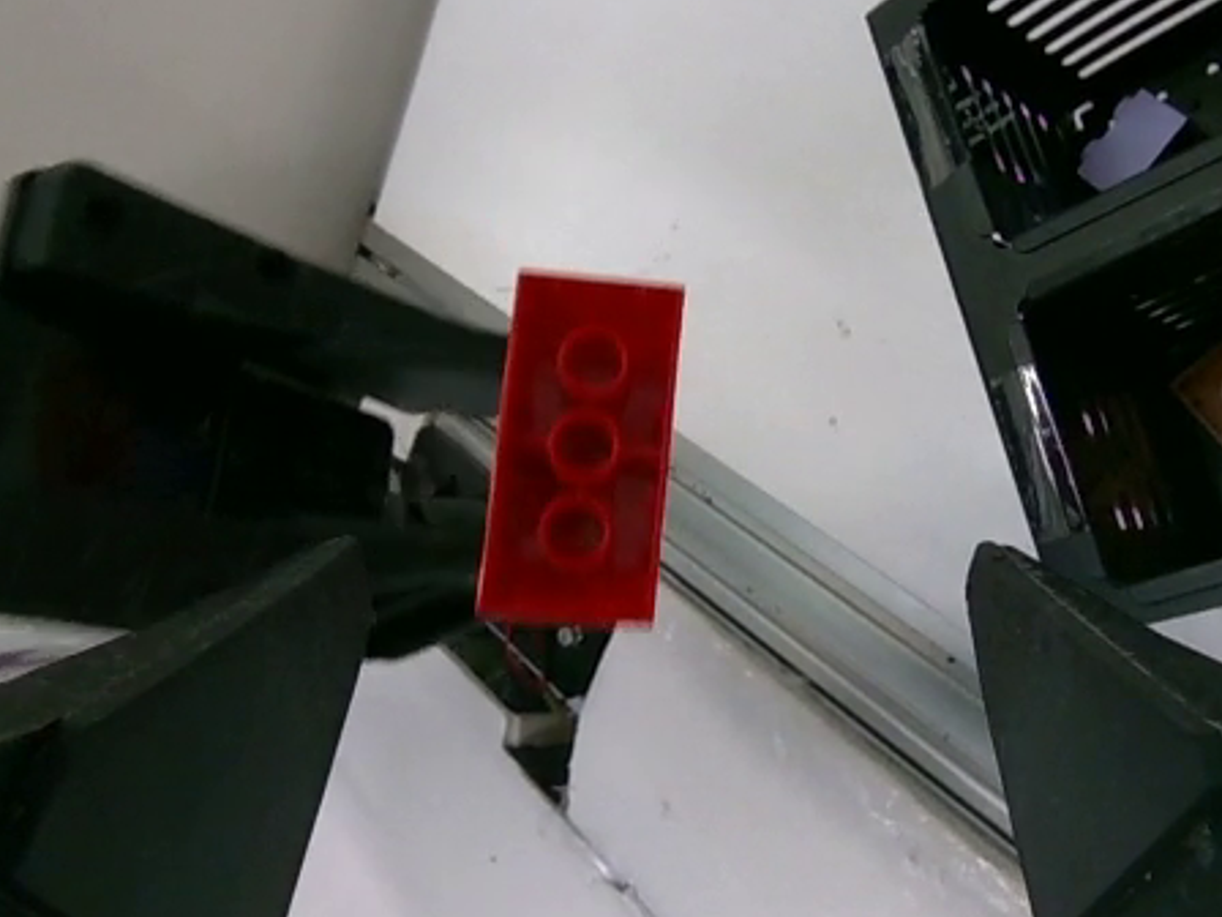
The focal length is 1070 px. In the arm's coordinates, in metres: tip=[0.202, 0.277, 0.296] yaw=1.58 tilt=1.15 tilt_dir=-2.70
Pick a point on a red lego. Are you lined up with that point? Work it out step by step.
Red lego: pixel (587, 394)
Going straight down, the gripper lands at: (1137, 558)
Error right in the image ≈ -0.040 m
Error up in the image ≈ 0.030 m
Image right, in the arm's axes = (cos(yaw), sin(yaw)) = (cos(1.58), sin(1.58)) = (-0.009, 1.000)
Image up, in the arm's axes = (-sin(yaw), cos(yaw)) = (-1.000, -0.009)
Move = error right × image right + error up × image up = -0.040 × (-0.009, 1.000) + 0.030 × (-1.000, -0.009) = (-0.030, -0.040) m
New position = tip + move = (0.202, 0.277) + (-0.030, -0.040) = (0.172, 0.237) m
Distance to move = √((-0.030)² + (-0.040)²) = 0.050 m
Lined up (within 0.02 m)? 0.050 ≥ 0.02, so no
